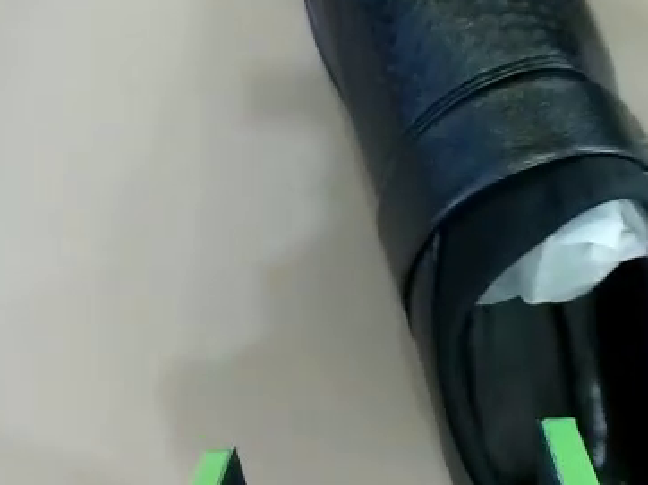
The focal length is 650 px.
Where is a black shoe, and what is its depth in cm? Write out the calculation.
Position in the image: (468, 59)
Opposite edges: (379, 223), (647, 139)
Span in pixels = sqrt((647 - 379)^2 + (223 - 139)^2) = 281 px
True span ≈ 6.9 cm
Depth = focal length * true span / span in pixels = 650 * 6.9 / 281 = 16.0 cm
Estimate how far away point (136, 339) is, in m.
0.22
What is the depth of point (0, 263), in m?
0.21
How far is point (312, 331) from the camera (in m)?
0.23
